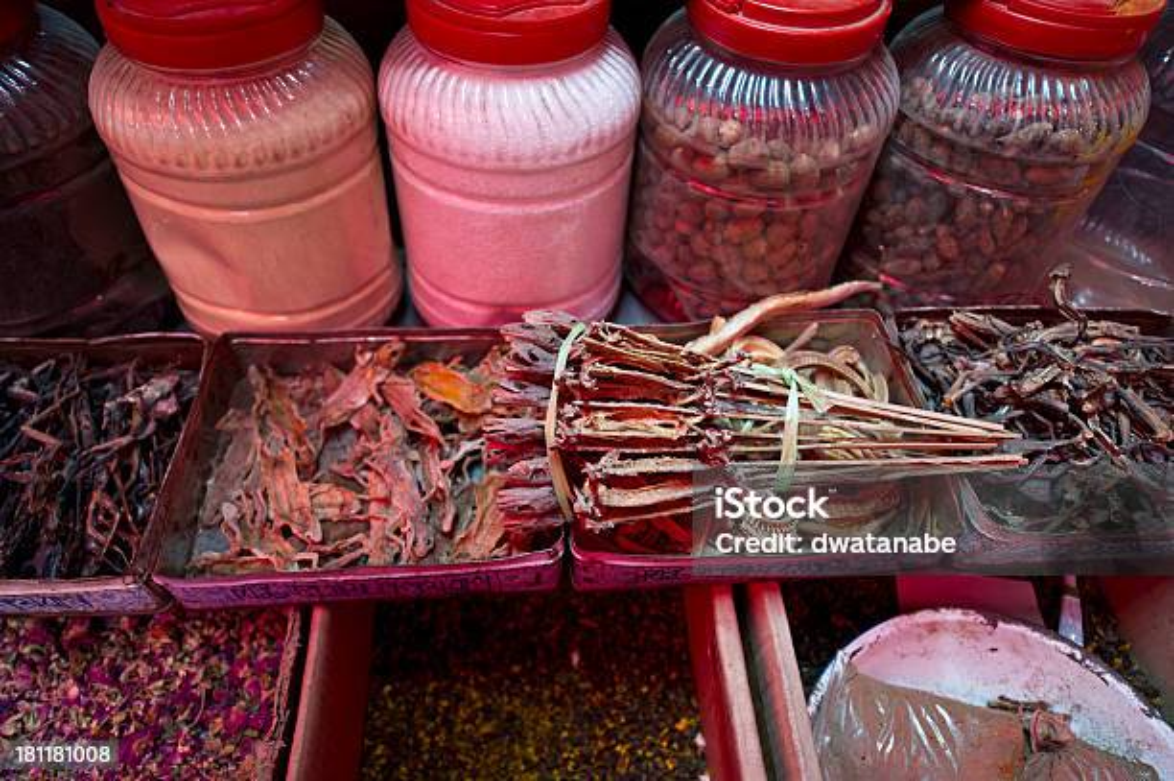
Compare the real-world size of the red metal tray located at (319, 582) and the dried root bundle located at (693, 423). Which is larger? the dried root bundle
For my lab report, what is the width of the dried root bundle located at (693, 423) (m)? 0.11 meters
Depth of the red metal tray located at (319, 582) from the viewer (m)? 0.61 meters
